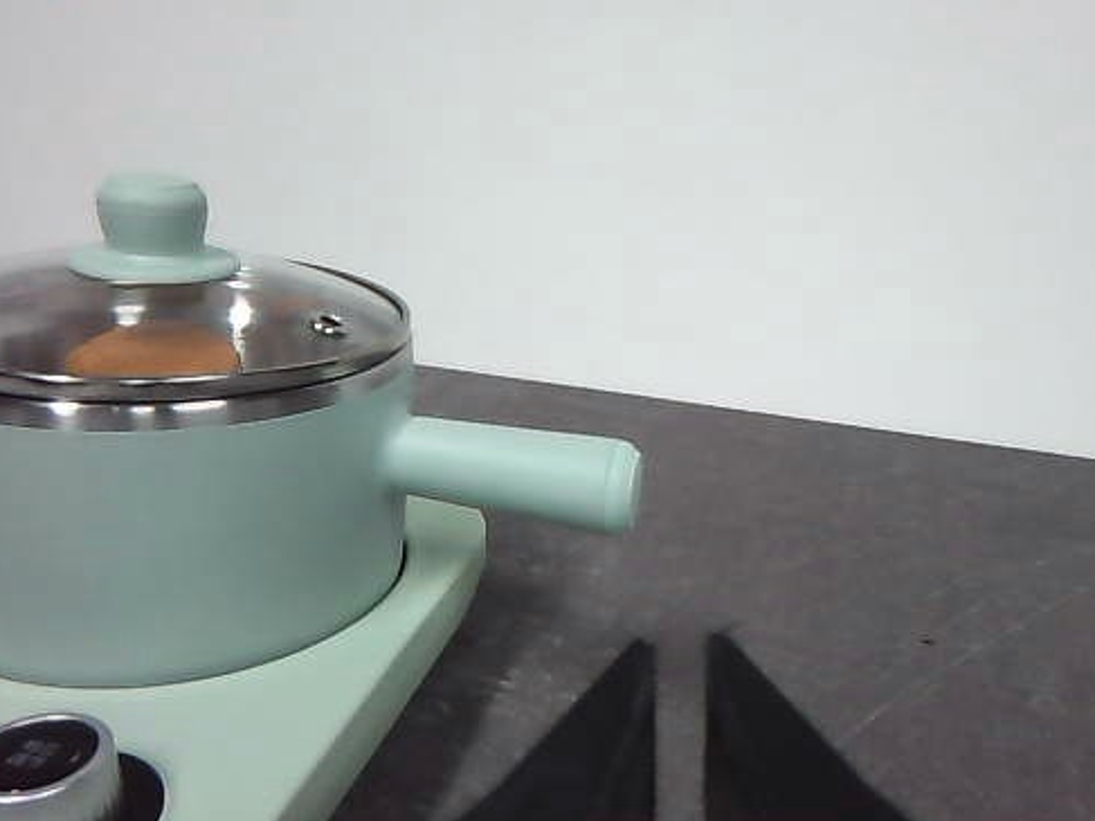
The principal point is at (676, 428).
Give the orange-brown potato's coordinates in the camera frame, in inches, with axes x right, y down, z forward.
[-5.6, -0.8, 10.9]
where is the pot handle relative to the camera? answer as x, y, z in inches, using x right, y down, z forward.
[-2.1, 0.6, 12.8]
